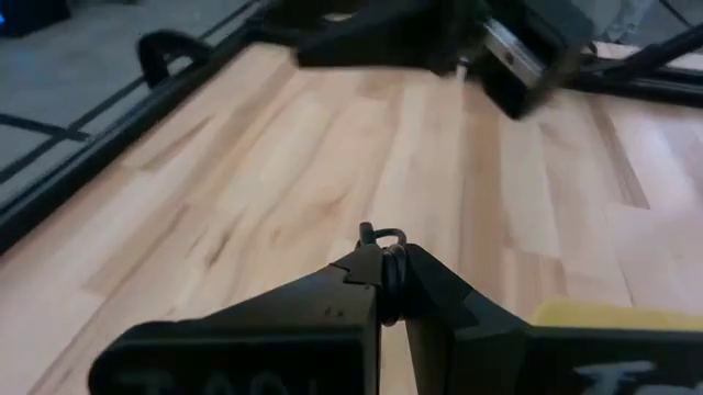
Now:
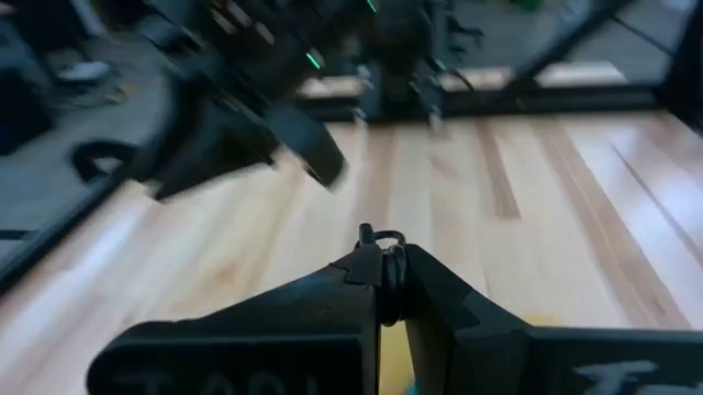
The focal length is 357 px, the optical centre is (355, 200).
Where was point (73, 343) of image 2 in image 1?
[167, 251]
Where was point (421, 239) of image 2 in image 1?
[542, 214]
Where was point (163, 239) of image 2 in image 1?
[251, 157]
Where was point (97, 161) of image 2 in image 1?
[165, 57]
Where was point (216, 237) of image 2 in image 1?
[312, 166]
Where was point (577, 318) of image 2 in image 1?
out of view
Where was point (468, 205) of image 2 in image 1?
[589, 185]
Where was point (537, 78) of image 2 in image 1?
[674, 60]
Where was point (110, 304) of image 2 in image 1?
[202, 216]
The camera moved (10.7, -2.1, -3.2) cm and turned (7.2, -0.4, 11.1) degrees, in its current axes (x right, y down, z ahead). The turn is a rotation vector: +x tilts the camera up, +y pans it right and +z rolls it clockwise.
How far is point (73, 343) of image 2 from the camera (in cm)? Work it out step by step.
In image 1: (167, 251)
Lens distortion: small
Without the rotation = (167, 251) rotated by (-7.2, 0.4, -11.1) degrees = (182, 334)
Shift in x = 182 - 73 = 109 px
Pixels from centre = 182 - 355 = -173 px
Depth = (focal length * move right - pixels from centre * move ahead) / shift = (357 * 10.7 - (-173) * (-3.2)) / 109 = (3819.9 - 553.6) / 109 = 3266.3 / 109 = 30.0 cm
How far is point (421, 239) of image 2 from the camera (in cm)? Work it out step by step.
In image 1: (542, 214)
Lens distortion: small
Without the rotation = (542, 214) rotated by (-7.2, 0.4, -11.1) degrees = (550, 222)
Shift in x = 550 - 421 = 129 px
Pixels from centre = 550 - 355 = 195 px
Depth = (focal length * move right - pixels from centre * move ahead) / shift = (357 * 10.7 - 195 * (-3.2)) / 129 = (3819.9 - (-624)) / 129 = 4443.9 / 129 = 34.4 cm
